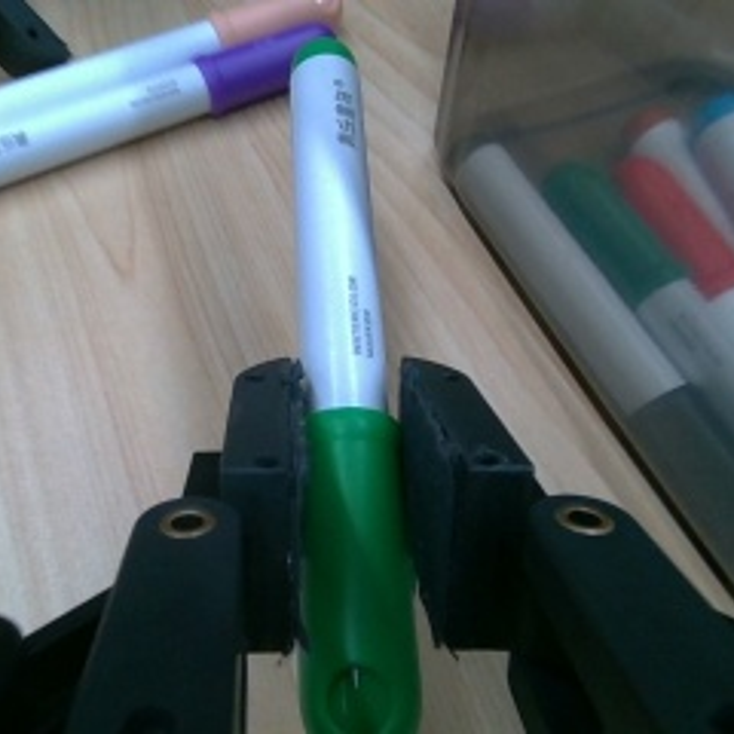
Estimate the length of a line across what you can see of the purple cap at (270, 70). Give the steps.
Real size ≈ 1.5 cm
Endpoints: (261, 40), (277, 90)
Apparent size = √((277 − 261)² + (90 − 40)²) = 52 px
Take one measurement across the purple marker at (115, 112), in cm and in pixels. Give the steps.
Real size ≈ 1.5 cm
Endpoints: (108, 91), (126, 143)
Apparent size = √((126 − 108)² + (143 − 91)²) = 55 px
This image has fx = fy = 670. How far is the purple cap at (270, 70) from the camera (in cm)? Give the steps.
Depth = focal length × real size ÷ apparent size = 670 × 1.5 ÷ 52 = 19.3 cm
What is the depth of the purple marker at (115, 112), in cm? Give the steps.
Depth = focal length × real size ÷ apparent size = 670 × 1.5 ÷ 55 = 18.3 cm
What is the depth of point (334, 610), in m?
0.09
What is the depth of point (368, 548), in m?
0.09
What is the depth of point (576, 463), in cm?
15.9
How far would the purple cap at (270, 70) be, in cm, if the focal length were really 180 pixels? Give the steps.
Depth = focal length × real size ÷ apparent size = 180 × 1.5 ÷ 52 = 5.2 cm
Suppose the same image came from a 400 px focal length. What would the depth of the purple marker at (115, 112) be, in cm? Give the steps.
Depth = focal length × real size ÷ apparent size = 400 × 1.5 ÷ 55 = 10.9 cm
